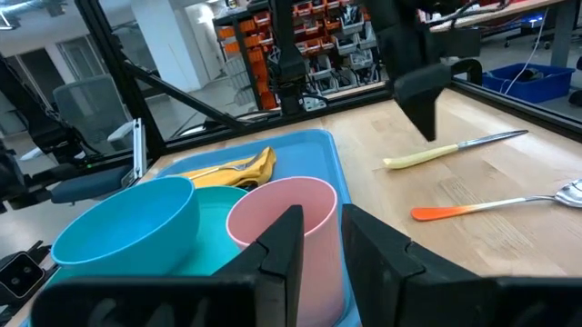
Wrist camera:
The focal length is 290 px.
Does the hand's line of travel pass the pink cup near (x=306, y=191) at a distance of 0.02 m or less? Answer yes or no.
no
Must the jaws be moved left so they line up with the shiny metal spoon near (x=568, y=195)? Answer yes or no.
no
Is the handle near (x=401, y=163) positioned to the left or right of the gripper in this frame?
right
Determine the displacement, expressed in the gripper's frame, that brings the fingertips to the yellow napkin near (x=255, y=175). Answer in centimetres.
left: 6.6 cm, down: 11.6 cm, forward: 31.4 cm
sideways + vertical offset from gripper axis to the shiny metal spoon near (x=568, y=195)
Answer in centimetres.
right: 25.2 cm, down: 6.9 cm
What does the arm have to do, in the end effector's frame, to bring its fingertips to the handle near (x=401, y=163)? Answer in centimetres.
right: 14.1 cm, down: 8.5 cm, forward: 28.7 cm
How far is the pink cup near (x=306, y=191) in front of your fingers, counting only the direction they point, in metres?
0.118 m
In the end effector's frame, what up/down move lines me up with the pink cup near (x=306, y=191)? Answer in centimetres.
down: 4.7 cm
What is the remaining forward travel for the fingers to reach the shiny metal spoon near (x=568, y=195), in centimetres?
15.3 cm
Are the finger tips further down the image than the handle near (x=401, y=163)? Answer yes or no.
yes
